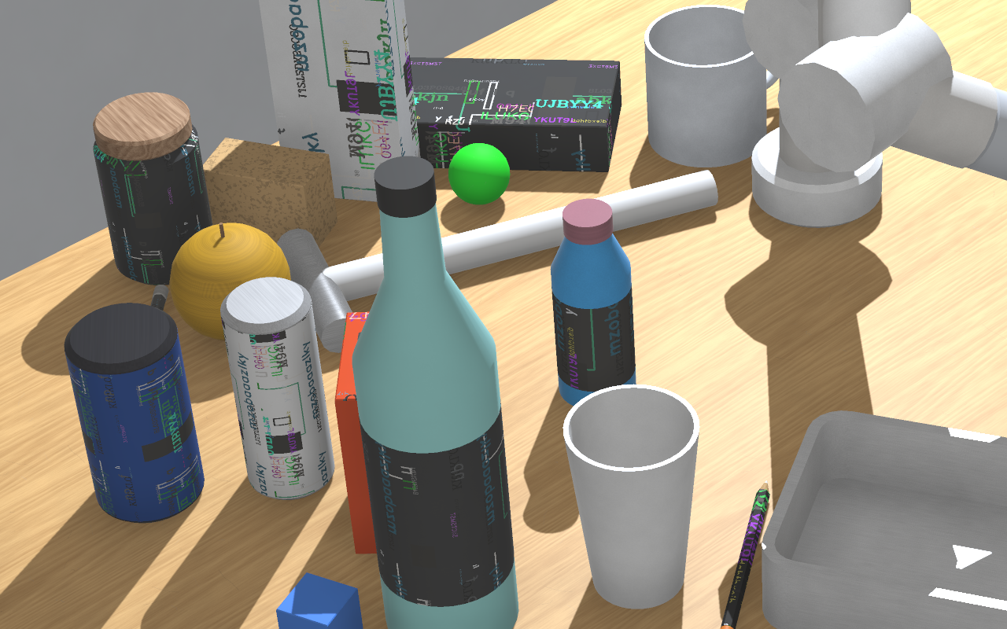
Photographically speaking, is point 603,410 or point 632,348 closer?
point 603,410

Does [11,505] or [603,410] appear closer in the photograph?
[603,410]

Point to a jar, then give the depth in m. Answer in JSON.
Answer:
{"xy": [149, 182], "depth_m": 1.675}

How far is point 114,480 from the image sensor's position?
1515mm

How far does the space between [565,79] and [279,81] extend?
21.4cm

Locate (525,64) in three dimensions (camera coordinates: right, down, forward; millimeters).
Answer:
(16, -181, 1854)

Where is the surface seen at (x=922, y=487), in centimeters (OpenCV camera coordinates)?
(24.6, 10.1, 150.6)

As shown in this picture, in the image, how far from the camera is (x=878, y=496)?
1507 millimetres

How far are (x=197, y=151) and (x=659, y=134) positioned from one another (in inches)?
13.09

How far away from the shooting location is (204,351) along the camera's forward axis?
5.477ft

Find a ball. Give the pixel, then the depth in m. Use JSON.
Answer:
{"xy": [479, 174], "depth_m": 1.754}

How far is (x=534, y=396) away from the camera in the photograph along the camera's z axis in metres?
1.61

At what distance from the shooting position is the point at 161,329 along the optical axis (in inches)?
58.54

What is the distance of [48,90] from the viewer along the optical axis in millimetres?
1923

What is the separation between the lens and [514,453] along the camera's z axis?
61.66 inches

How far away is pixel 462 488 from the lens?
1357mm

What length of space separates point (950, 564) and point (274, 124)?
82.8 centimetres

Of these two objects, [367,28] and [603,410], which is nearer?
[603,410]

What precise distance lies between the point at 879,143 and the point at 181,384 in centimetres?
42.8
